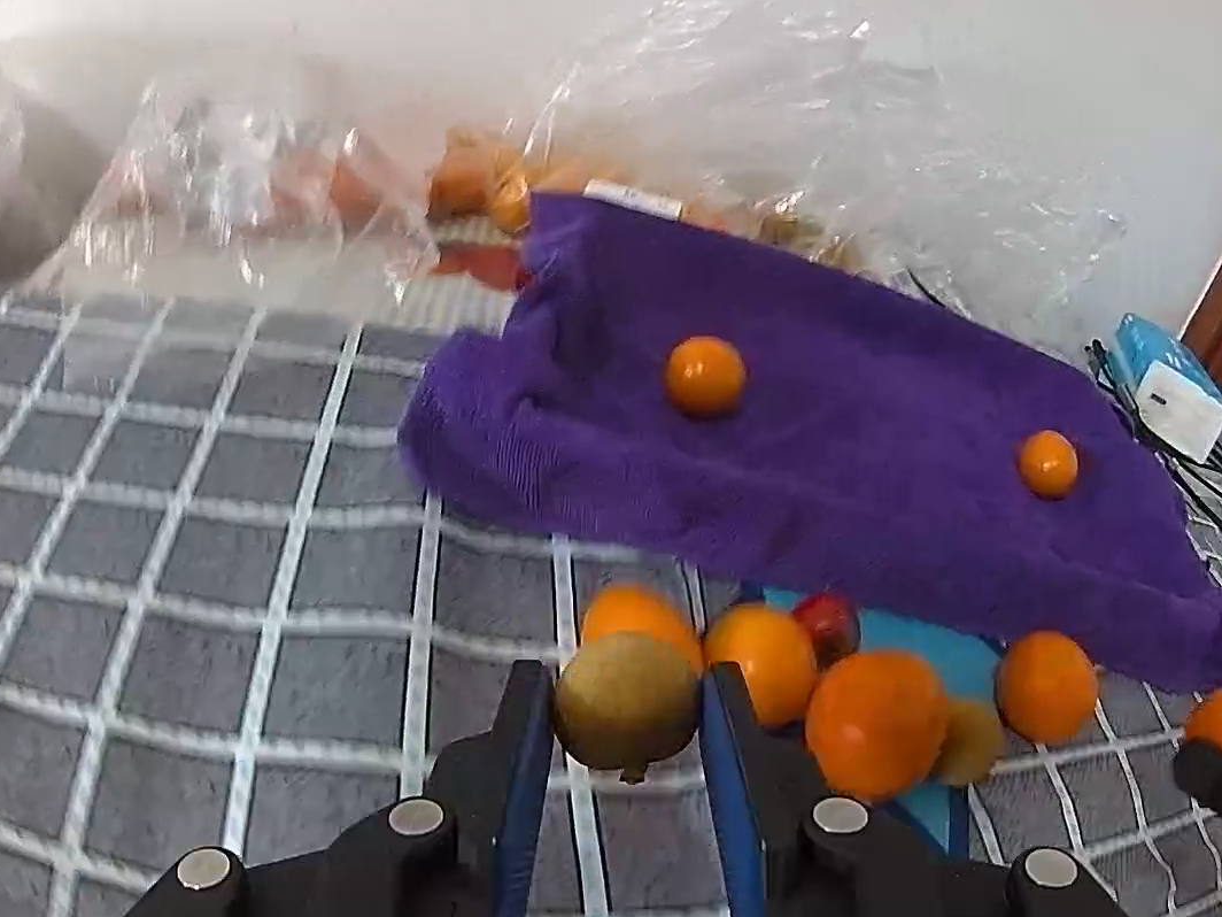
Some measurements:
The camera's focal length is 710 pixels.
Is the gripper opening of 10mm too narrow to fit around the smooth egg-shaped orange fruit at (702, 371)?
yes
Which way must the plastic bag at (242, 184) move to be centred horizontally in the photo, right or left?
right
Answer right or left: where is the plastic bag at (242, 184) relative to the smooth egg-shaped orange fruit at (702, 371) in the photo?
left
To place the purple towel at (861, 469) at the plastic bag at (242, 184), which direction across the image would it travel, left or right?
left
